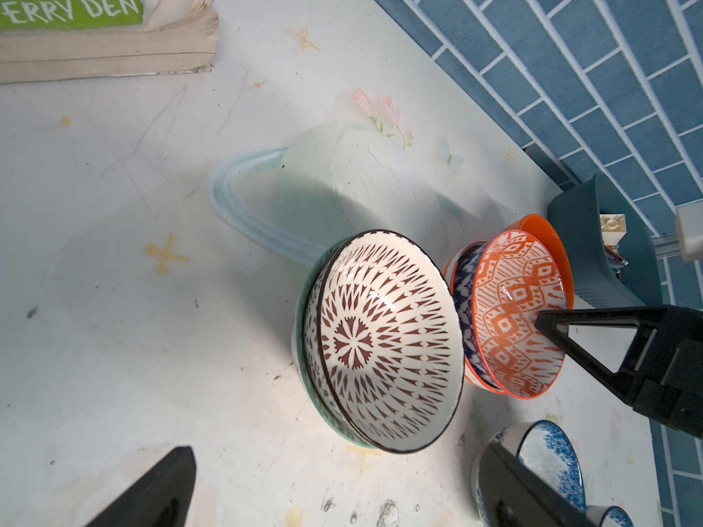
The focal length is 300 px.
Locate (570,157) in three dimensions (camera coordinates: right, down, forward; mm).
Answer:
(358, -162, 519)

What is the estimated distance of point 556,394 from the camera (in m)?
0.39

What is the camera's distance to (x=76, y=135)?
0.16 m

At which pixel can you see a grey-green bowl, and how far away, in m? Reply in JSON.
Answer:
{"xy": [299, 338], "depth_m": 0.145}

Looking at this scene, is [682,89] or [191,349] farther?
[682,89]

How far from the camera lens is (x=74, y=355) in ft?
0.45

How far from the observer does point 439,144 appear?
0.36m

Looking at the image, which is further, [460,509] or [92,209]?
[460,509]

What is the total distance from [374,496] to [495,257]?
0.20m

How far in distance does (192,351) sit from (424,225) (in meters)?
0.23

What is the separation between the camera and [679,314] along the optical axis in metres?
0.19

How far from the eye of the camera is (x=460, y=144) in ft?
1.25

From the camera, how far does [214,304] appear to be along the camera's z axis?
178 millimetres

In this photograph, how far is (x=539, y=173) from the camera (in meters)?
0.50

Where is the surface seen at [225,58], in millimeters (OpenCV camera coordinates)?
(-93, -140, 220)

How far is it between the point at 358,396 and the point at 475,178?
1.012 feet

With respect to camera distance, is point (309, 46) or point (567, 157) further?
point (567, 157)

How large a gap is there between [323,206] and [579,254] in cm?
37.2
